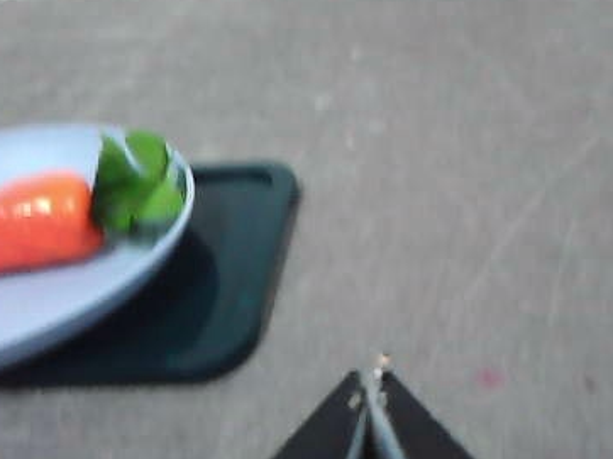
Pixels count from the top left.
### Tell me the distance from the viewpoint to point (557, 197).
38.3 cm

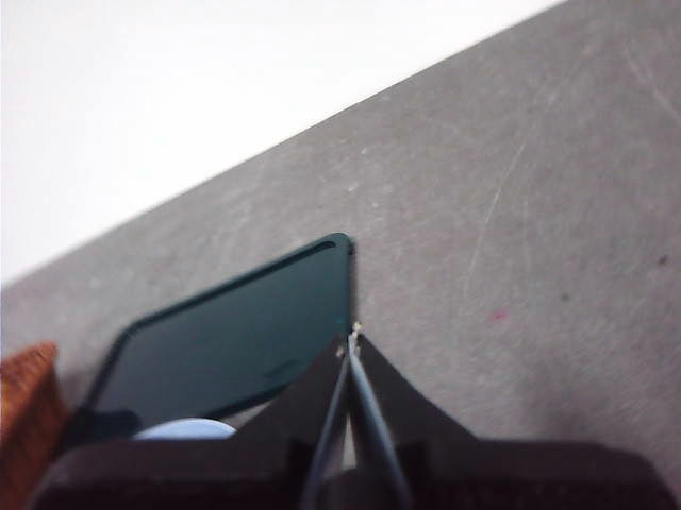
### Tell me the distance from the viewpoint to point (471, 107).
52.4 cm

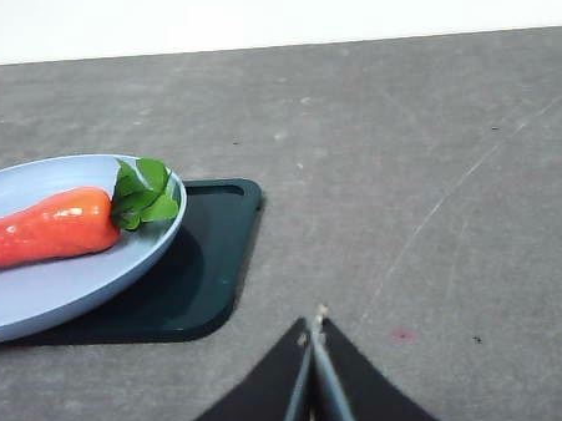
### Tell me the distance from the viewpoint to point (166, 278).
34.5 cm

